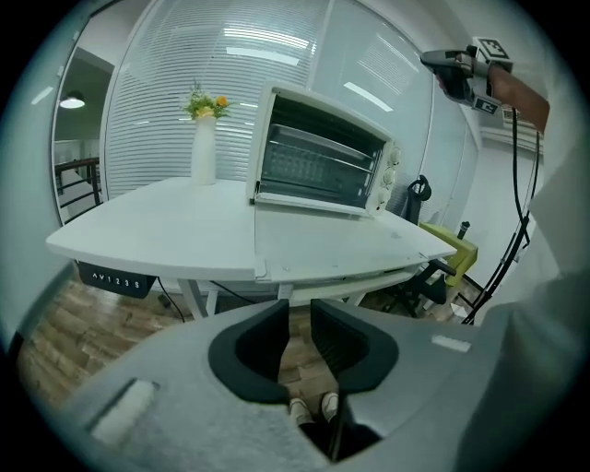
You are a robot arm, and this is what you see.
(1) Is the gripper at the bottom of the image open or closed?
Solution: Open
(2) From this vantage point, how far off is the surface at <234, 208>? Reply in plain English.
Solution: Estimated at 27.9cm.
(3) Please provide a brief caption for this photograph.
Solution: Wrist-camera view of a white table in an office
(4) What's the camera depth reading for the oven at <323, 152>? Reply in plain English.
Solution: Approximately 32.7cm.
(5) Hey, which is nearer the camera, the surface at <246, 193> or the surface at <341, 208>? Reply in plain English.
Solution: Going with the surface at <246, 193>.
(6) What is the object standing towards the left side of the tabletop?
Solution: A white vase of flowers
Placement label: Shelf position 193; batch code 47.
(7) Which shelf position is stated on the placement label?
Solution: 193
